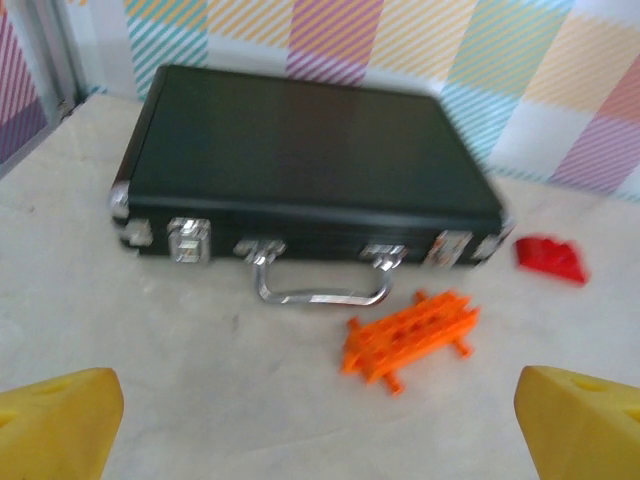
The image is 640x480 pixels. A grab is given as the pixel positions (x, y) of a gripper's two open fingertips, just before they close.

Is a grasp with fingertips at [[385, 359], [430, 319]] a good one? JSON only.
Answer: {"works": false, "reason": "too_narrow"}

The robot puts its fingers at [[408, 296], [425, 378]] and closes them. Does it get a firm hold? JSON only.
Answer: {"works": true}

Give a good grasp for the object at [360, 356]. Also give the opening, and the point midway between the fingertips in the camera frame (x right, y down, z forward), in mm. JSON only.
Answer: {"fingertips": [[387, 309], [432, 370]], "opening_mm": 54, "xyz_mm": [68, 70, 282]}

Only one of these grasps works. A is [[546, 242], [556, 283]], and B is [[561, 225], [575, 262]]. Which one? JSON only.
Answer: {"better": "A", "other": "finger_hits_object"}

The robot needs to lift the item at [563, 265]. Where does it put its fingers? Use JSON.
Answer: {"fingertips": [[543, 234], [568, 294]]}

